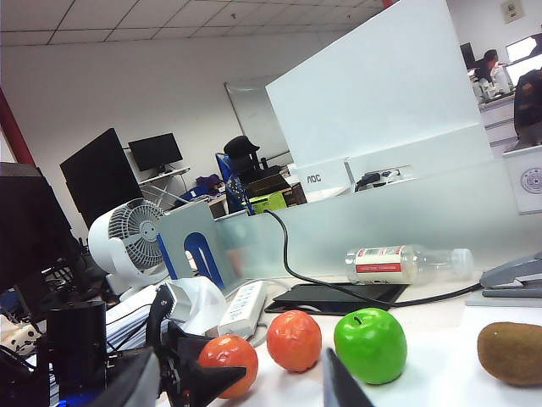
Tell me the distance from the viewpoint to the kiwi at <509, 345>.
[A] 35.0 centimeters
[B] 148.8 centimeters
[C] 72.2 centimeters
A
Which side of the fingers is the kiwi at <509, 345> on, and how far over?
[A] 21.7 centimeters to the right
[B] 21.7 centimeters to the left
A
